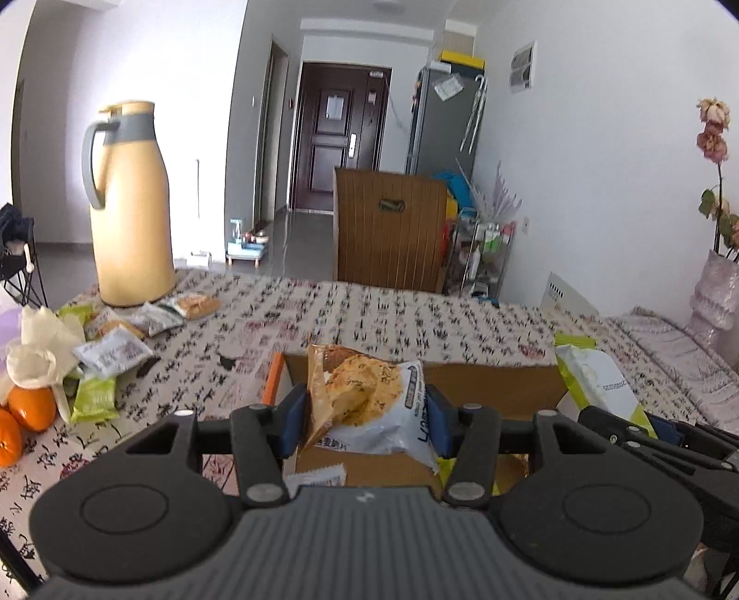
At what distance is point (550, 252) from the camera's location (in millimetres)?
1526

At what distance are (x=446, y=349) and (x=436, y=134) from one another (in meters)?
2.747

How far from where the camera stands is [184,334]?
411mm

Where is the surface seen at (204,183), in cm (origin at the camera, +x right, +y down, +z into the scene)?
(-127.7, -97.2, 237.7)

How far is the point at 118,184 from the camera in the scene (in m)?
0.373

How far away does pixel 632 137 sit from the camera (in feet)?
2.861

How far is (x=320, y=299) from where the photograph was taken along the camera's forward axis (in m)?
0.555

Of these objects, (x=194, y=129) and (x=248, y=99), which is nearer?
(x=194, y=129)

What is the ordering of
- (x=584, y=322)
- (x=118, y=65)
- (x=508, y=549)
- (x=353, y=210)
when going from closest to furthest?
(x=508, y=549) < (x=584, y=322) < (x=353, y=210) < (x=118, y=65)

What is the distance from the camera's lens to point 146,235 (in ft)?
1.423

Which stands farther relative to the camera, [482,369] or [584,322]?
[584,322]

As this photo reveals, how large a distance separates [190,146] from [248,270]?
1.131 meters

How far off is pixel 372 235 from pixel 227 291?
25.52 inches

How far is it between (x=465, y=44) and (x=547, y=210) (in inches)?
99.90

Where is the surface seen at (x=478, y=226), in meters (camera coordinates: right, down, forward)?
(0.656, -0.478, 1.920)

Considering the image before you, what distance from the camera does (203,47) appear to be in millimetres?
1872

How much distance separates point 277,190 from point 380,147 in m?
1.504

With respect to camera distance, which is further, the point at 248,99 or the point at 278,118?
the point at 278,118

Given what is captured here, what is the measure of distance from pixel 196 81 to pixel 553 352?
286.4 cm

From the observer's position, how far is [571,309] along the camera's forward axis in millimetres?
1288

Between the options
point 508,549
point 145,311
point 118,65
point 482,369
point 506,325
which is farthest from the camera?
point 118,65

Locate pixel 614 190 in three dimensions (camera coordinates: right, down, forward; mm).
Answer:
(952, -451, 1024)

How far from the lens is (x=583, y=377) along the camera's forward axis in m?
0.191
